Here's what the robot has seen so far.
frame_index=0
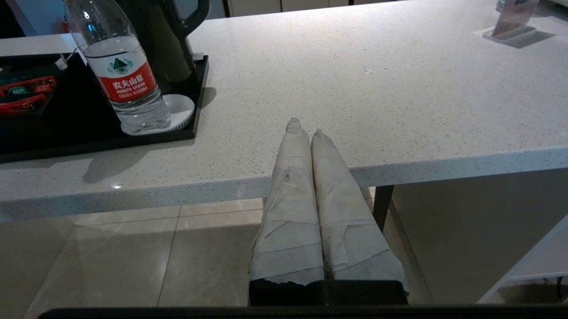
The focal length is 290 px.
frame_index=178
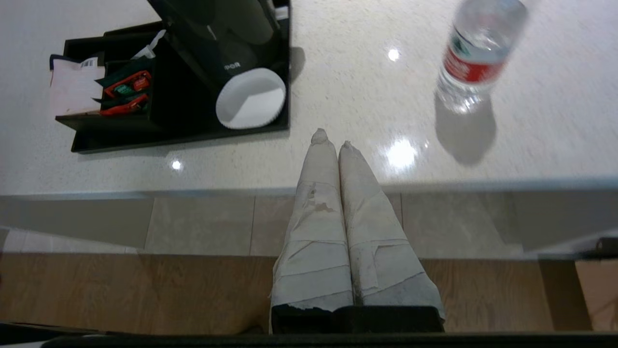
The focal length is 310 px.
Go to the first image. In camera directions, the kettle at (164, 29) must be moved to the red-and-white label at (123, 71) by 1.5 cm to the left, 8.6 cm down and 7.9 cm back.
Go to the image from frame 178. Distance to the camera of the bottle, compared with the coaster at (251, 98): closer.
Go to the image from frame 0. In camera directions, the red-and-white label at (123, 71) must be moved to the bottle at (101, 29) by 0.9 cm to the left, 3.7 cm up and 2.6 cm back.
